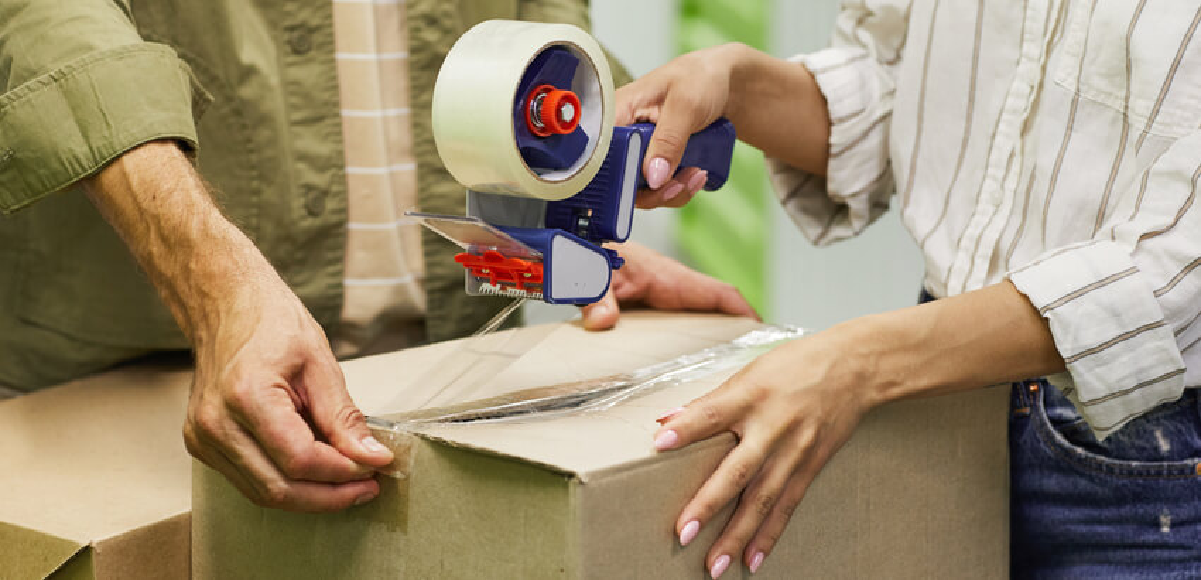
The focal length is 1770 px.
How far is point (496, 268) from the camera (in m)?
1.130
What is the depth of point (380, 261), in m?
1.592
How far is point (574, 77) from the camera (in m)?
1.117
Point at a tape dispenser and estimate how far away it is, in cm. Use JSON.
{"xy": [543, 161], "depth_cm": 110.9}
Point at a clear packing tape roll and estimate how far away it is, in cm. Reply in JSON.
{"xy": [498, 102], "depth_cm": 106.6}
